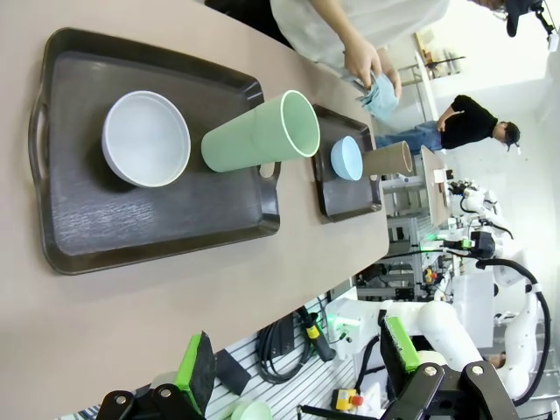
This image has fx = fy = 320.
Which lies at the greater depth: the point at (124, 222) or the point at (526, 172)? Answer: I think the point at (526, 172).
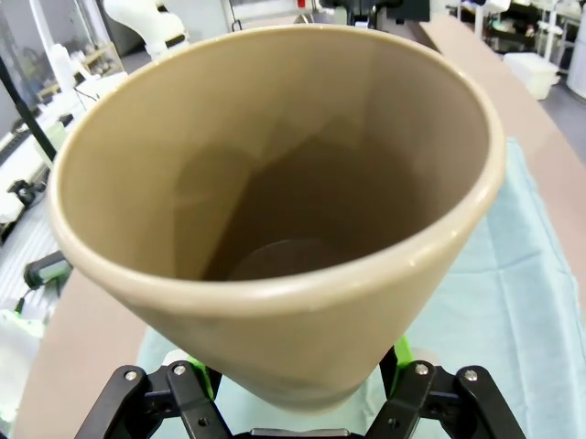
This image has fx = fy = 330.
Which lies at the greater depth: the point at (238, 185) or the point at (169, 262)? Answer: I think the point at (238, 185).
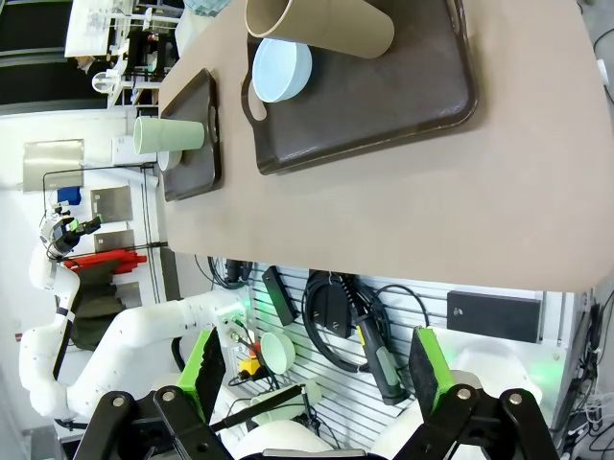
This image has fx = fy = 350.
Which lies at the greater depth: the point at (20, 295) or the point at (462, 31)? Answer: I think the point at (20, 295).
